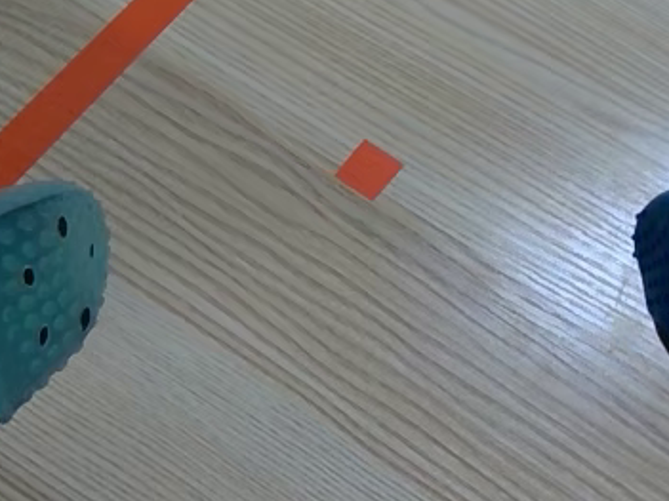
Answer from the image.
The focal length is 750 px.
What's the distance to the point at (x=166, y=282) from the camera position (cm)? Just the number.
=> 28.5
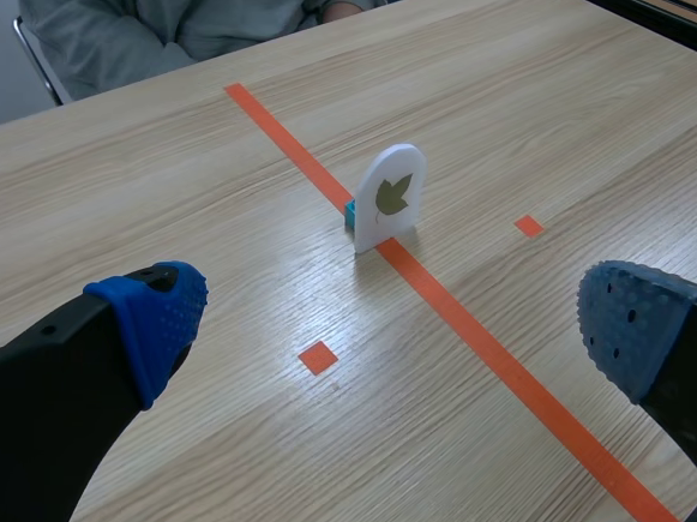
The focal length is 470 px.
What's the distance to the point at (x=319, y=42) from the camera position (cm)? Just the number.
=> 52.8
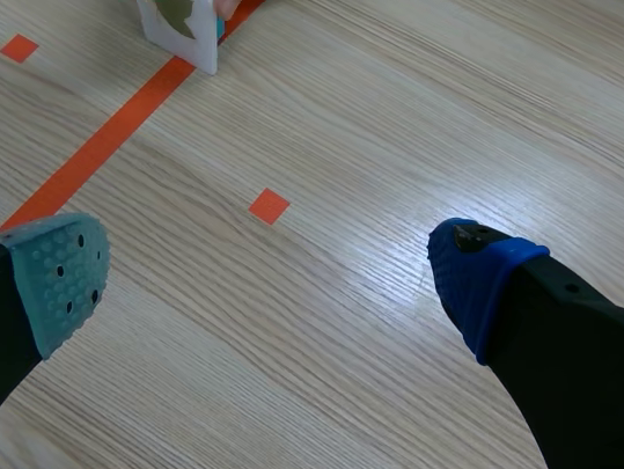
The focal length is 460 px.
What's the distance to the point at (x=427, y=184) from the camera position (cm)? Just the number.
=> 31.6
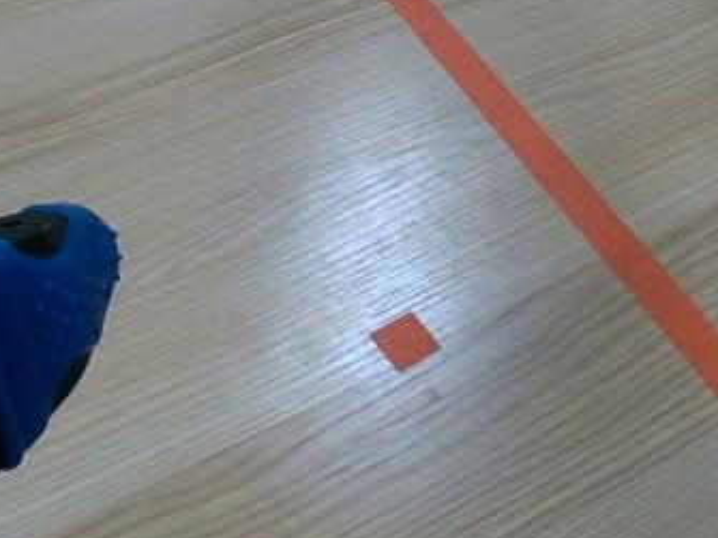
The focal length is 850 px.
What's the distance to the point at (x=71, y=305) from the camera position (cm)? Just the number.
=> 10.2
